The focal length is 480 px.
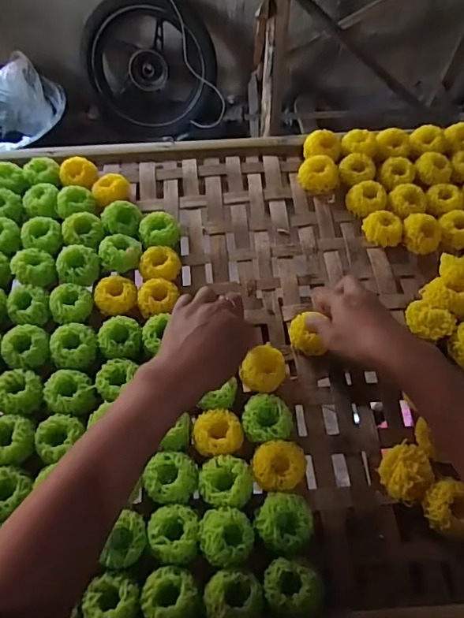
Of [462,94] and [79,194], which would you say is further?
[462,94]

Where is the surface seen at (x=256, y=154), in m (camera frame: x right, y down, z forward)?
(0.036, -0.225, 0.693)

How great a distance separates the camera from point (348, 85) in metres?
2.191

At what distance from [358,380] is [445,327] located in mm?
114

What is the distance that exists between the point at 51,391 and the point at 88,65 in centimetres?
191.4

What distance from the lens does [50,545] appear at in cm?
33.6

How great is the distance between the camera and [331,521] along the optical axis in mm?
461

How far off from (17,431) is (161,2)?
1852mm

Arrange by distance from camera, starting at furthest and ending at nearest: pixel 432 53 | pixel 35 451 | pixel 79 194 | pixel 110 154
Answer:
pixel 432 53 > pixel 110 154 > pixel 79 194 > pixel 35 451

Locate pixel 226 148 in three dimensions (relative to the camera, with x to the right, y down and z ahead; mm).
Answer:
(-9, -237, 703)

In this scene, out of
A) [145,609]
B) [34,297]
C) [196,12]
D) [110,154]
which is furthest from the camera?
[196,12]

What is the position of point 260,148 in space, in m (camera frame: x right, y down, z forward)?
(0.041, -0.234, 0.696)

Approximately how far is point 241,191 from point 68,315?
28.5cm

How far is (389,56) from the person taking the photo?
205.7 cm

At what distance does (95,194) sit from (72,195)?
29mm

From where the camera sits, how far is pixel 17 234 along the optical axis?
0.604m

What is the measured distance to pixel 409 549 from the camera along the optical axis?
1.470 ft

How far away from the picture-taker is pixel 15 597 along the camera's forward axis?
31.4cm

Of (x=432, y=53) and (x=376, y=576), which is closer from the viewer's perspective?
(x=376, y=576)

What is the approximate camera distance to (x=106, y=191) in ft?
2.067

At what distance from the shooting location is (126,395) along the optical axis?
0.384 metres

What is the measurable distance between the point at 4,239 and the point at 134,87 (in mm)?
1684
